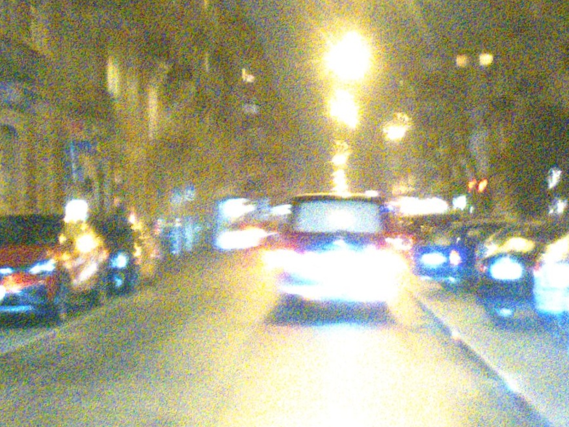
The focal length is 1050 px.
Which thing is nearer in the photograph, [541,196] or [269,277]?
[269,277]

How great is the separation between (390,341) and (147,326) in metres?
4.04

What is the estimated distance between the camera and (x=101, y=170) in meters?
37.5

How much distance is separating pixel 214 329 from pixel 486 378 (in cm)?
569

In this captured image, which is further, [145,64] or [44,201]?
[145,64]

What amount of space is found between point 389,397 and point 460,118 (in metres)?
58.1

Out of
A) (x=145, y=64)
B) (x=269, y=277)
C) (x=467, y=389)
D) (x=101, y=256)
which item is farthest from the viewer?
(x=145, y=64)

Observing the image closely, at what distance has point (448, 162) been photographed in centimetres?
6695

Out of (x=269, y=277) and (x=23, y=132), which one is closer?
(x=269, y=277)

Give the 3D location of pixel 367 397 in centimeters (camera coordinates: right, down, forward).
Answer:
(73, 155, 927)

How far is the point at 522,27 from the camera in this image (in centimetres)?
5932

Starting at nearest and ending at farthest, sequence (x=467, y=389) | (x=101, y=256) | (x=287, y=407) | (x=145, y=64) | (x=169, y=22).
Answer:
(x=287, y=407)
(x=467, y=389)
(x=101, y=256)
(x=145, y=64)
(x=169, y=22)

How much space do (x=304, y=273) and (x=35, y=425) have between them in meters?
8.92

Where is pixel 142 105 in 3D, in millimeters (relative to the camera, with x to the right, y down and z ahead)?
(-5906, -4301, 44520)

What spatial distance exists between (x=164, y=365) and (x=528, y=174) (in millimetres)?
35551

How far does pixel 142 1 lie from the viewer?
4482 cm

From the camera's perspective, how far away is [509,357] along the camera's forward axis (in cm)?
1201

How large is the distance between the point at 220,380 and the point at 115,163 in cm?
2833

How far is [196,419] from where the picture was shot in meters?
8.33

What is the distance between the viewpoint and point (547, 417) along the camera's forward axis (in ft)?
27.3

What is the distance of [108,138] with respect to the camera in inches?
1437

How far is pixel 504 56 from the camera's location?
72.2 m

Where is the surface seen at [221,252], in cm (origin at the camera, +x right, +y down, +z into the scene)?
(-320, 188, 5396)
